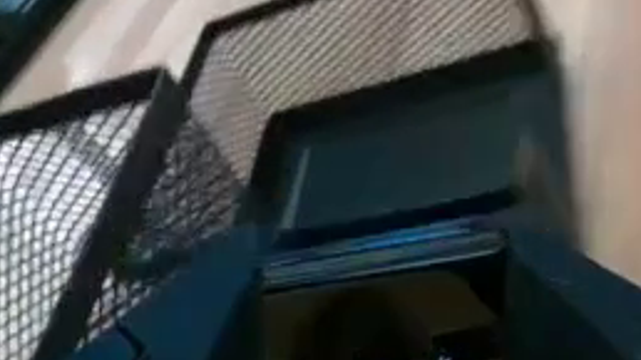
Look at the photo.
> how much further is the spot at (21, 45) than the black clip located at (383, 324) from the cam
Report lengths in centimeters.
approx. 34.1cm
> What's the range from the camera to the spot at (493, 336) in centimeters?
approx. 10.4cm
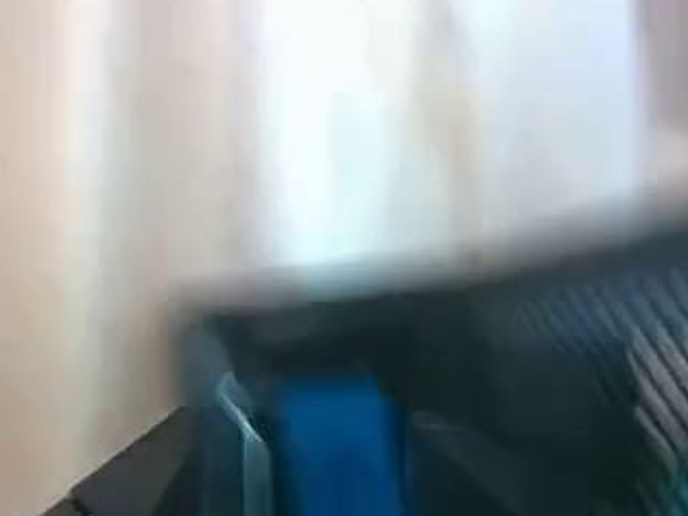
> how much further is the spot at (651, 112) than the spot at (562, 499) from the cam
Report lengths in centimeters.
approx. 10.9cm
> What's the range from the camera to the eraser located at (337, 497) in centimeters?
approx. 13.6cm
